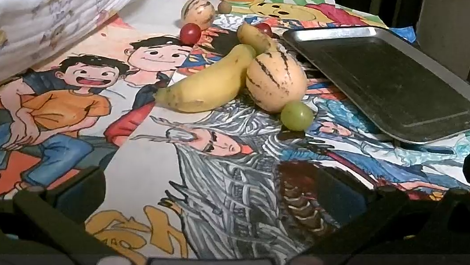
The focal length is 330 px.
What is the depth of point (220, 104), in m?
0.287
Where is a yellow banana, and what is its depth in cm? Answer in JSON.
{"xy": [208, 89], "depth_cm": 27.7}
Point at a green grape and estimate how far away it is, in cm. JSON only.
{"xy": [297, 117], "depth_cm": 25.8}
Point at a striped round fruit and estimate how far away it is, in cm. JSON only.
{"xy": [277, 81], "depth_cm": 26.8}
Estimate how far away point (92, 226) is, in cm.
15.2
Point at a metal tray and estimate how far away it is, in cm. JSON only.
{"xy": [412, 99], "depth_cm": 33.8}
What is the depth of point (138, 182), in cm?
19.1
